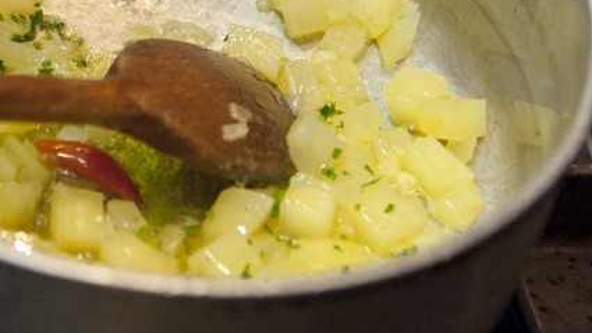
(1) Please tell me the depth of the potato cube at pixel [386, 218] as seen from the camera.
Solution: 401 mm
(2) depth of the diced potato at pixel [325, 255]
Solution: 388 mm
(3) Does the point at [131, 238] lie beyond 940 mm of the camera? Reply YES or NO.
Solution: NO
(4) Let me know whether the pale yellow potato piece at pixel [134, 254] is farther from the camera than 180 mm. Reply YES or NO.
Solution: YES
